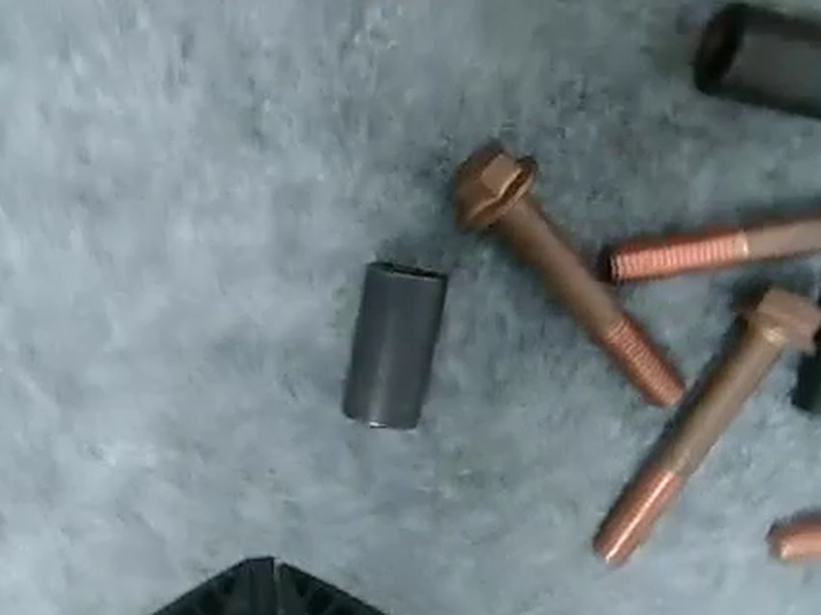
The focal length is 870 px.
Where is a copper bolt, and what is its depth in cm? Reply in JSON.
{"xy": [492, 180], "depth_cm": 17.8}
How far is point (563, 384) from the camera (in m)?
0.209
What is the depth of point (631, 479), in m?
0.218
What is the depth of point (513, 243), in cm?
19.0
